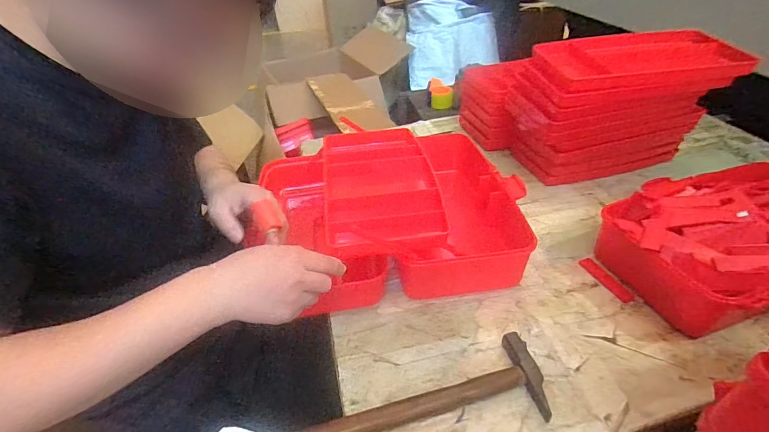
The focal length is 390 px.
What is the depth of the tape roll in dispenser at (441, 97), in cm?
144.8
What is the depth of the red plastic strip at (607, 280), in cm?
58.3
